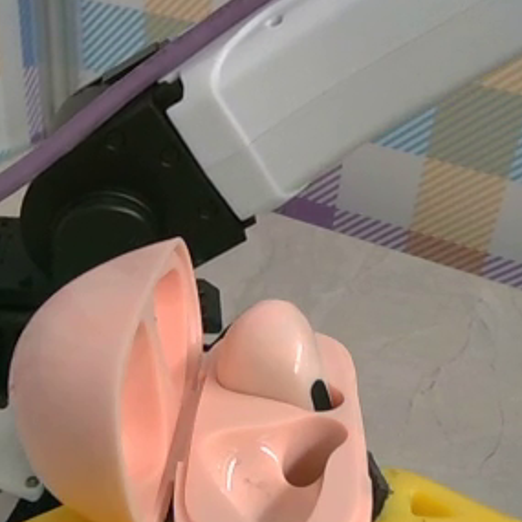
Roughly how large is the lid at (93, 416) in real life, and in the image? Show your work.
True span ≈ 2.9 cm
Opposite edges: (73, 507), (130, 253)
Span in the image = √((130 - 73)² + (507 - 253)²) = 260 px
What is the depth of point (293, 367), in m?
0.090
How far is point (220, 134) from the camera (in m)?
0.223
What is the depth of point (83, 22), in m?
0.877
